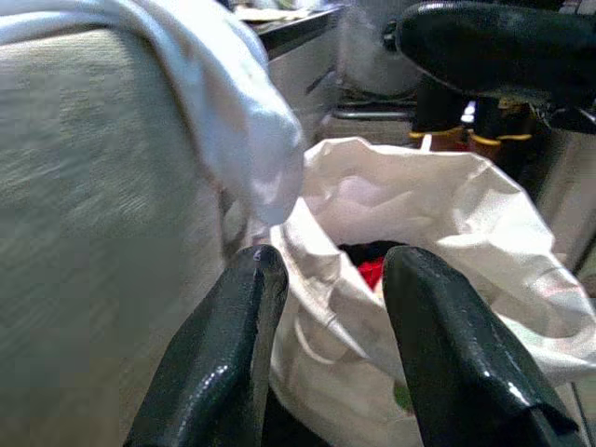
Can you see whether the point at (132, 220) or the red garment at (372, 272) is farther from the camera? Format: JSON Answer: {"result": "red garment at (372, 272)"}
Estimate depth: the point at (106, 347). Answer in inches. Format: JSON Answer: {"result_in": 6.7}
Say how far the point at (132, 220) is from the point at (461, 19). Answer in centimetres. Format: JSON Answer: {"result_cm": 15.8}
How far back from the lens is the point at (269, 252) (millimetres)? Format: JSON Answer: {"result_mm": 96}
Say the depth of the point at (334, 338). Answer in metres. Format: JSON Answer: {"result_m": 0.388}
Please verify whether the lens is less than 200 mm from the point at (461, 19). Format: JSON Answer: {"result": true}
